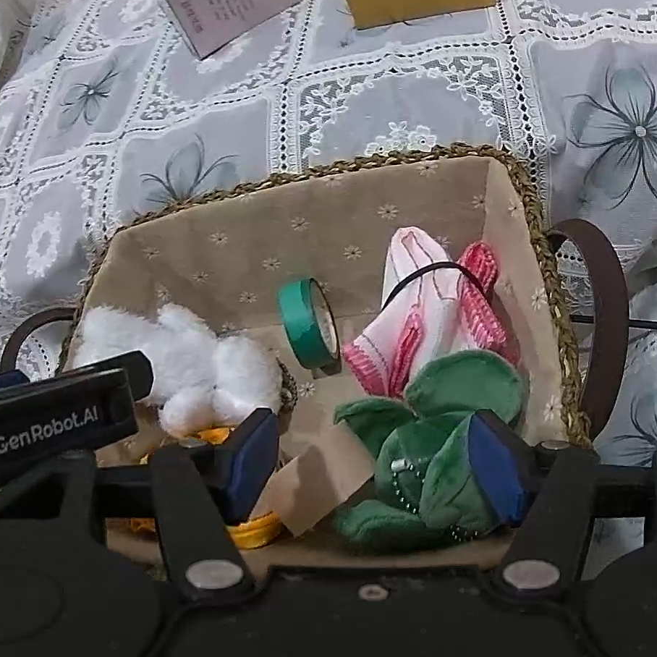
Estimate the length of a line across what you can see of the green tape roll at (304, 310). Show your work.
Real size ≈ 4.8 cm
Opposite edges: (294, 280), (323, 367)
Size in pixels = sqrt((323 - 294)^2 + (367 - 280)^2) = 92 px
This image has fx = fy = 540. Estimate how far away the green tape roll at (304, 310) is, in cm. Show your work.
Distance from the camera = focal length * real size / size in pixels = 540 * 4.8 / 92 = 28.2 cm
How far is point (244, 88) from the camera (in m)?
0.30
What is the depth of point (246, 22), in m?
0.34
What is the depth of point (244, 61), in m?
0.32
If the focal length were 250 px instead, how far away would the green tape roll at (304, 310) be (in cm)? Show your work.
Distance from the camera = focal length * real size / size in pixels = 250 * 4.8 / 92 = 13.0 cm
